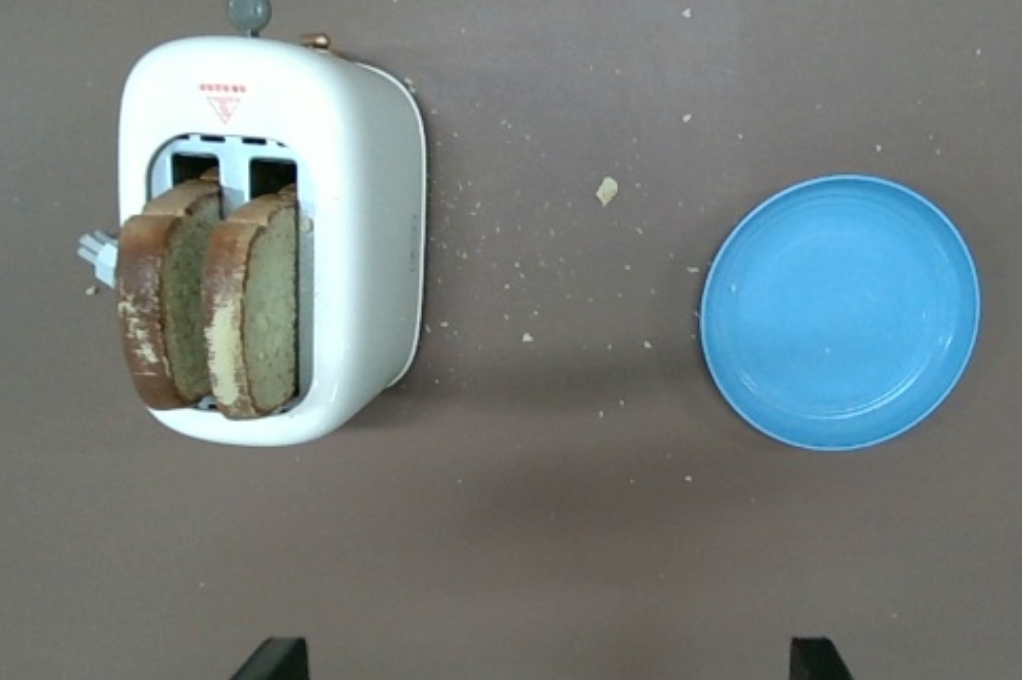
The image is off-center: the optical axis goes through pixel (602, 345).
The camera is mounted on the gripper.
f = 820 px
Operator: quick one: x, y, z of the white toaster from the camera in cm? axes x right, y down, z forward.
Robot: -13.1, -6.0, 43.0
